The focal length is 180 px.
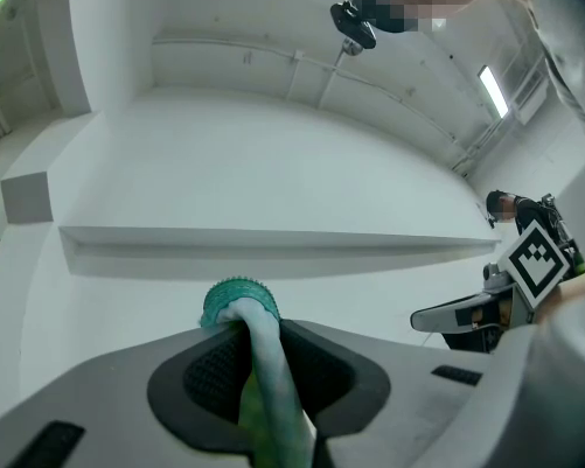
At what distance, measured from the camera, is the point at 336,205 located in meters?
0.896

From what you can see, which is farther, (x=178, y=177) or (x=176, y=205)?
(x=178, y=177)

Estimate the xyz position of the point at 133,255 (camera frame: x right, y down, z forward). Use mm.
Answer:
(-663, 92, 565)

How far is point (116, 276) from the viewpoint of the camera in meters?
0.495

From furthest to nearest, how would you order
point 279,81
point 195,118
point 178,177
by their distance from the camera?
1. point 279,81
2. point 195,118
3. point 178,177

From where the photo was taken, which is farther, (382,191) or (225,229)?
(382,191)

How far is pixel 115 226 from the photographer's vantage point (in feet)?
1.479

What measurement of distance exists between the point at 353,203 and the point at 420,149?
2.684 meters

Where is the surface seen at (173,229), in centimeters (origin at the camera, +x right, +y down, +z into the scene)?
(-42.5, -1.7, 54.6)

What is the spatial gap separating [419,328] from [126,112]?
1781mm

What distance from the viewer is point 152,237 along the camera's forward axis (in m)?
0.560

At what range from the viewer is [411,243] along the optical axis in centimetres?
115.4

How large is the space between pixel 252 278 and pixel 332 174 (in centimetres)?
76.0

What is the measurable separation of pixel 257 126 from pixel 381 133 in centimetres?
179.3

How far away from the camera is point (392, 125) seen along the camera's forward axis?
2.094 meters

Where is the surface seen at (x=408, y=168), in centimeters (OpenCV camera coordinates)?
(123.0, -67.5, 167.4)

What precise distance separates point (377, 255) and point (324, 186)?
1.751 ft

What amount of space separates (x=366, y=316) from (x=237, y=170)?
950mm

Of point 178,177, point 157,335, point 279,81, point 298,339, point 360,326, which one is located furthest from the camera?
point 279,81

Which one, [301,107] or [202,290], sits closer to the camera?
[202,290]

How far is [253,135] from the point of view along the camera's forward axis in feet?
3.317

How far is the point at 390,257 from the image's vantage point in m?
1.086

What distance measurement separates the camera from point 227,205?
666mm
